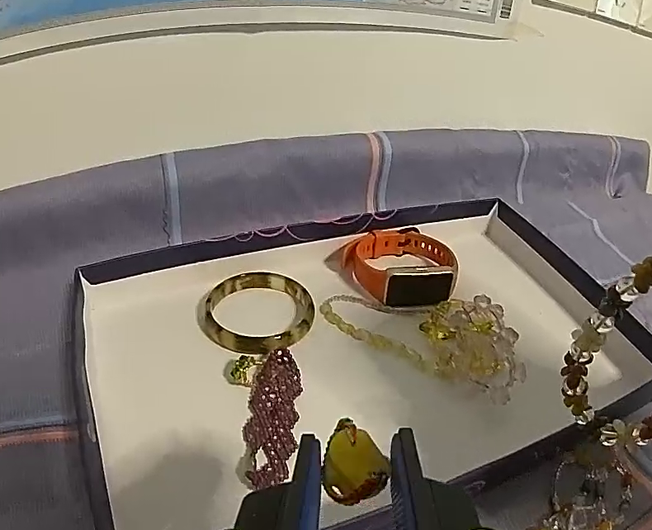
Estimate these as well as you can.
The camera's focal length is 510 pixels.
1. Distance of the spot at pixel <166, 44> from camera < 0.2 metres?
No
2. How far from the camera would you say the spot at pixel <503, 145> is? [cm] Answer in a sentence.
The camera is separated from the spot at pixel <503, 145> by 46.4 centimetres.
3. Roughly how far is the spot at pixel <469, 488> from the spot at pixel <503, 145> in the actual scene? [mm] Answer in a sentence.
The spot at pixel <503, 145> lies at a distance from the spot at pixel <469, 488> of about 367 millimetres.
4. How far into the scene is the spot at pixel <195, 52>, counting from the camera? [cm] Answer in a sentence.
The spot at pixel <195, 52> appears at a camera distance of 33.0 centimetres.
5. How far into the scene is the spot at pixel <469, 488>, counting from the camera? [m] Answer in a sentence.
The spot at pixel <469, 488> has a depth from the camera of 0.186 metres.
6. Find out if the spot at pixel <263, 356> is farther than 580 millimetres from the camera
No
